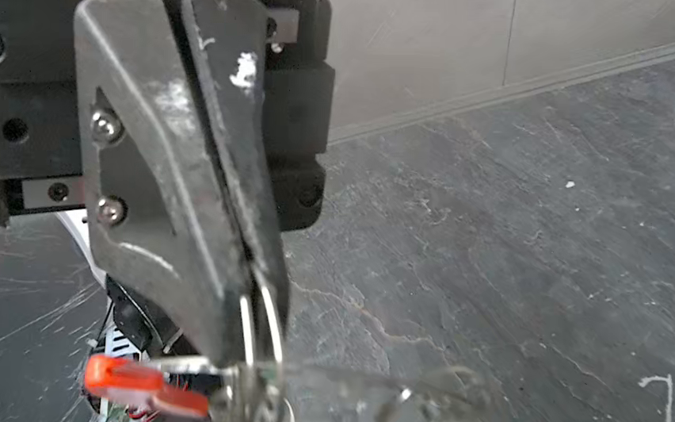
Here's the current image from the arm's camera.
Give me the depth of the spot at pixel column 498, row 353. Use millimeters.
Estimated at 512 millimeters.
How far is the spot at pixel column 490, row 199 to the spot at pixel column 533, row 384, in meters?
Roughly 0.195 meters in a straight line.
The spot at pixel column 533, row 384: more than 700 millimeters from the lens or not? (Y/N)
N
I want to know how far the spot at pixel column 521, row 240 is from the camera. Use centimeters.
It's roughly 58.8 centimeters from the lens.
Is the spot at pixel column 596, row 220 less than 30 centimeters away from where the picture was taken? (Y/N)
N
